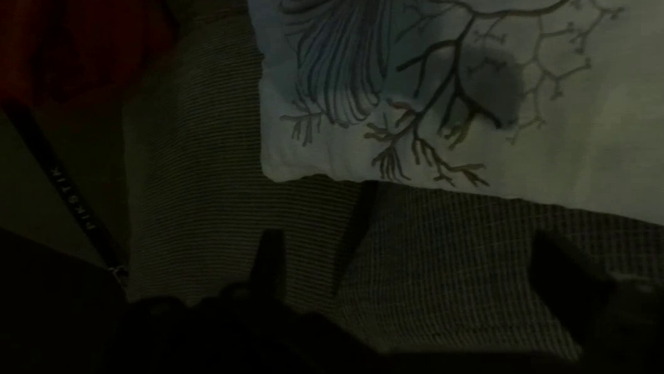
The direct distance between the white pillow at <596, 119> and the black stick at <67, 189> works out to 82 cm.
With the spot at <567, 254> set to zero depth, the spot at <603, 111> sits at 9 cm.
The white pillow at <596, 119> has a depth from the camera of 23 cm.
The estimated depth of the black stick at <67, 189> from the camera is 79 cm.
Measured from the camera, the spot at <488, 117> is 26 cm away.
In camera coordinates, the spot at <579, 240> has a depth of 30 cm.
